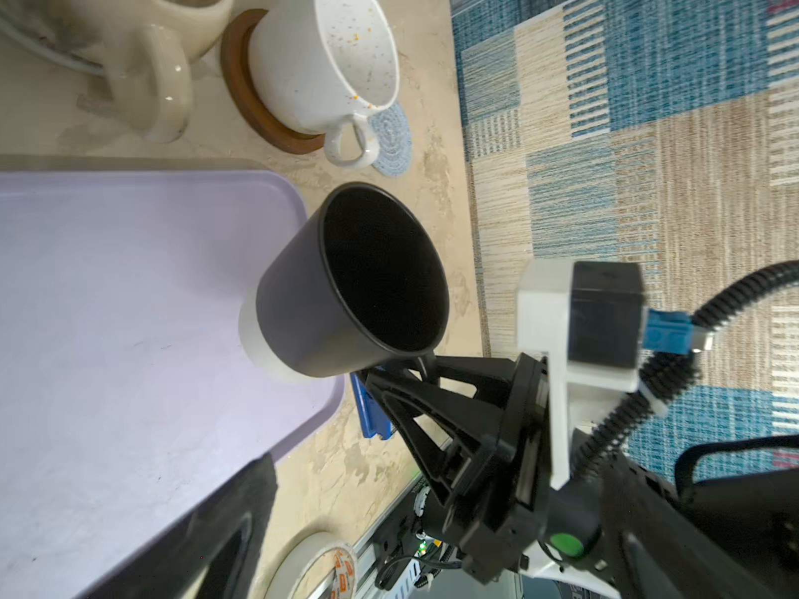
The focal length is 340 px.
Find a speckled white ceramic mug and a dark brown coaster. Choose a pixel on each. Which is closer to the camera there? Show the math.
Speckled white ceramic mug: pixel (322, 53), depth: about 22.7 cm
Dark brown coaster: pixel (292, 142), depth: about 30.7 cm
Comparison: 22.7 < 30.7
Closer: speckled white ceramic mug
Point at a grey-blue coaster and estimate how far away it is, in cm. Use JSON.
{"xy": [389, 123], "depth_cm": 43.5}
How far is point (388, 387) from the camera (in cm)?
19.1
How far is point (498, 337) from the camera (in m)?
0.718
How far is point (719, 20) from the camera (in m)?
0.466
